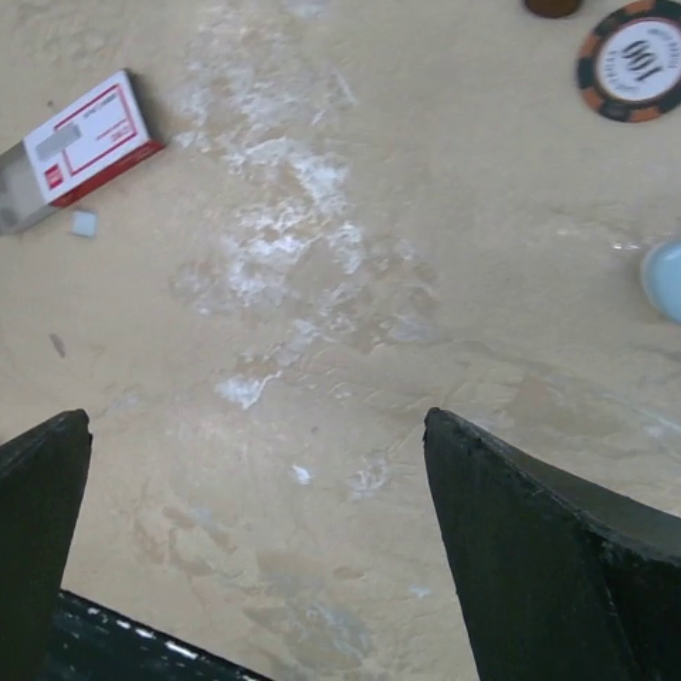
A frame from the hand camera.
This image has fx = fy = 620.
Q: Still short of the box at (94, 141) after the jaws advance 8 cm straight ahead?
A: Yes.
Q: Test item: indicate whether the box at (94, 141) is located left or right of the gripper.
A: Left.
